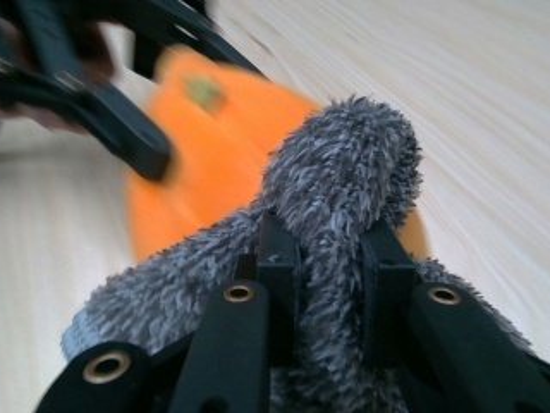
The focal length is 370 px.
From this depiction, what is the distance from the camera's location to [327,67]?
1.120ft

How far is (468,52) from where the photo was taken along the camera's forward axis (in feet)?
1.10

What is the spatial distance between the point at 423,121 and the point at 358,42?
13.0cm

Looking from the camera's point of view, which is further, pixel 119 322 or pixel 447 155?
pixel 447 155

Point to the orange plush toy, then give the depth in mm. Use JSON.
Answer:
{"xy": [212, 145], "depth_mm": 136}

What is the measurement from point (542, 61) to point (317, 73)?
19.4 centimetres

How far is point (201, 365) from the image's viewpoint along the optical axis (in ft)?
0.17

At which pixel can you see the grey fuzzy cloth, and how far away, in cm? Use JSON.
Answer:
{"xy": [348, 164], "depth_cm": 8.5}

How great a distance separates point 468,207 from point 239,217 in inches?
7.29

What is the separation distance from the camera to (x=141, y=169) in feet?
0.47

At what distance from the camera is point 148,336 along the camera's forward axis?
0.08 meters

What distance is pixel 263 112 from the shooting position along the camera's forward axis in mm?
124

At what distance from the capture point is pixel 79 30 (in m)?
0.19

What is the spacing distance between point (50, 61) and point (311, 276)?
13.2cm

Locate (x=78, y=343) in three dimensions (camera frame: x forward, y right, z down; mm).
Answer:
(85, -45, 31)

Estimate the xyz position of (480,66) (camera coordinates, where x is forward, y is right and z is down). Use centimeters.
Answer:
(32.1, 17.9, -12.2)

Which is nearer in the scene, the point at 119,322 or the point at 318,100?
the point at 119,322

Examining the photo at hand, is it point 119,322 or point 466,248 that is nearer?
point 119,322

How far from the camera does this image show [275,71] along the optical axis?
34.7 cm
